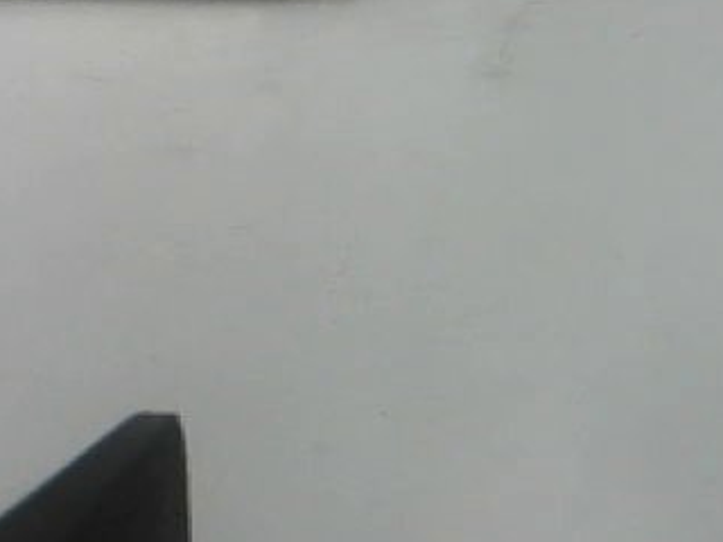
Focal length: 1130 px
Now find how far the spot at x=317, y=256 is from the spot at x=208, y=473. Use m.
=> 0.094 metres
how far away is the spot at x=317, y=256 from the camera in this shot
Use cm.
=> 44.8 centimetres
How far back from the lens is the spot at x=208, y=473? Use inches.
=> 15.8 inches
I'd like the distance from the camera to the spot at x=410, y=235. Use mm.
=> 447 millimetres
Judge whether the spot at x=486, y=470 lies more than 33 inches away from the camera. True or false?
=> False
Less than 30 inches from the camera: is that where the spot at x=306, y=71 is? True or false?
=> True
